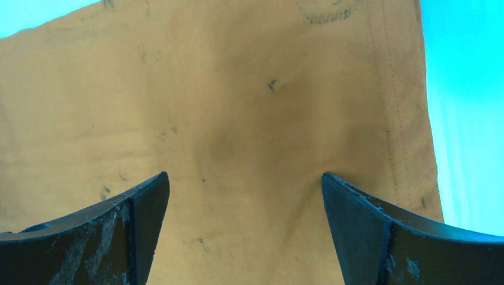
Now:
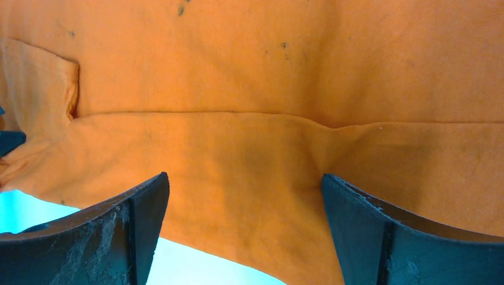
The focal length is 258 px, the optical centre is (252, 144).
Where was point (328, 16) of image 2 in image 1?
[223, 249]
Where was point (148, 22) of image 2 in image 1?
hidden
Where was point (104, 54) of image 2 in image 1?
hidden
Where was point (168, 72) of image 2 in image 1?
hidden
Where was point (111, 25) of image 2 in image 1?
hidden
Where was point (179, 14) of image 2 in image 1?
hidden
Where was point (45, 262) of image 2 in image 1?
on the gripper
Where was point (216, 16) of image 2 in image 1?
hidden
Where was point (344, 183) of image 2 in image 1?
on the gripper
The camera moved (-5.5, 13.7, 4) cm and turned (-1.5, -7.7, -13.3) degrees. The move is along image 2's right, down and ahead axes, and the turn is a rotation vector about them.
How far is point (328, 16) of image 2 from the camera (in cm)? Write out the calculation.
Match in image 1: (223, 249)
Lens distortion: small
Corrected for the turn = (223, 249) rotated by (1.5, 7.7, 13.3) degrees = (236, 235)
Shift in y = 235 - 16 = 219 px
Pixels from centre = 235 - 144 = 91 px
Depth = (focal length * move down - pixels from centre * move ahead) / shift = (258 * 13.7 - 91 * 4) / 219 = (3534.6 - 364) / 219 = 3170.6 / 219 = 14.5 cm
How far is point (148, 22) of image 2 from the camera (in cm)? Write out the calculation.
Match in image 1: hidden, so can't triangulate
Estimated depth ~ 21.0 cm
